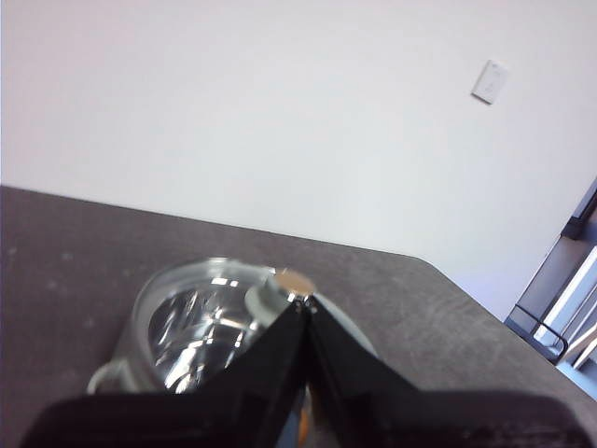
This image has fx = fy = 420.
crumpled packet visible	no
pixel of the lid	(x=200, y=318)
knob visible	yes
